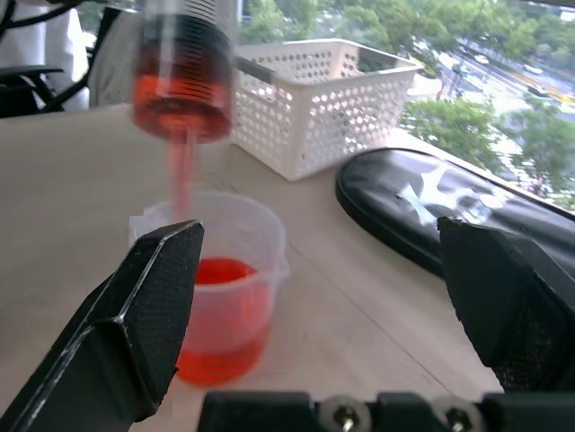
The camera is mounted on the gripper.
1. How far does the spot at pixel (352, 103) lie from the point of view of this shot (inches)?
about 17.7 inches
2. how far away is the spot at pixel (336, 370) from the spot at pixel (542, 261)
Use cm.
about 20.6 centimetres
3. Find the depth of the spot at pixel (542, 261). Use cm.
about 7.0 centimetres
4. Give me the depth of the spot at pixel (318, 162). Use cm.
about 48.4 centimetres
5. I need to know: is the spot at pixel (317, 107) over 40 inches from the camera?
no
